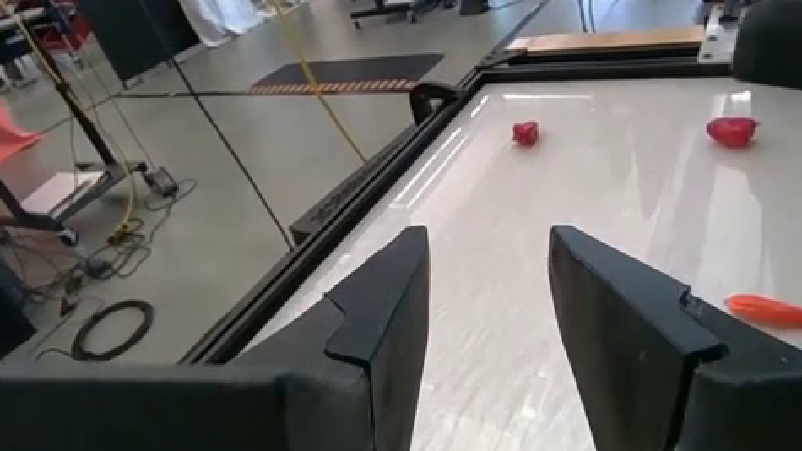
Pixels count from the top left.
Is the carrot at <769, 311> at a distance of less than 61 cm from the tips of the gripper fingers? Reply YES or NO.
YES
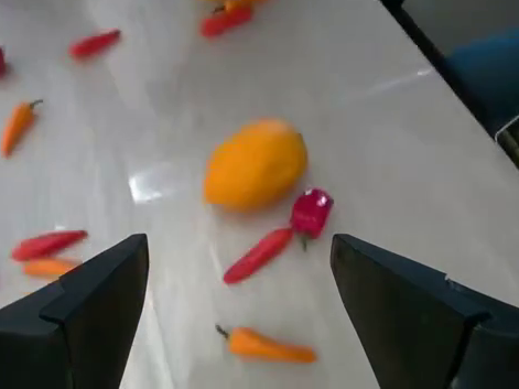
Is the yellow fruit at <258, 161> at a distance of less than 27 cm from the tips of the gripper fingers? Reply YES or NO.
YES
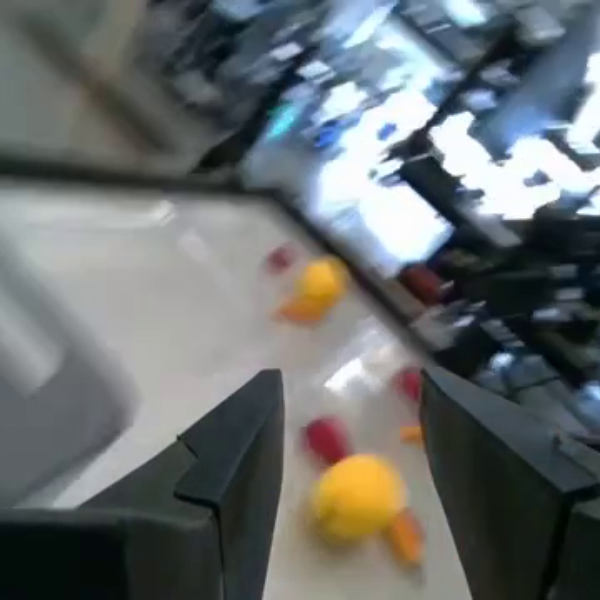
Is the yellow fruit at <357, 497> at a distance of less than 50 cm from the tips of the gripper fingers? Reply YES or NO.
YES
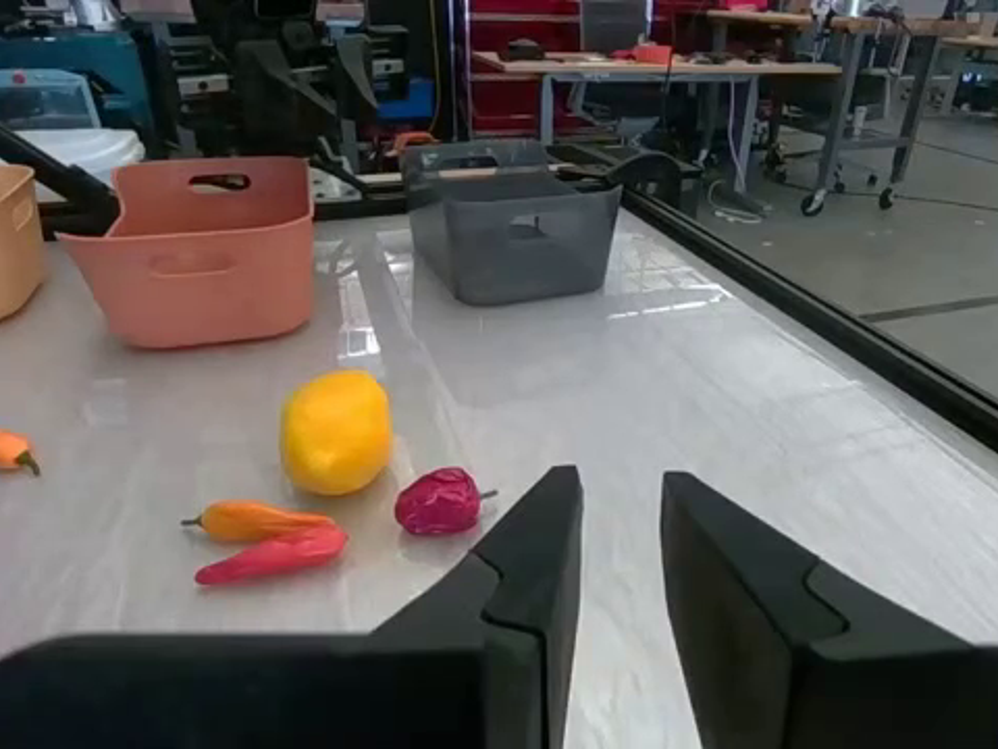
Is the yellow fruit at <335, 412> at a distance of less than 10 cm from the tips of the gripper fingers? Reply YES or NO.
NO
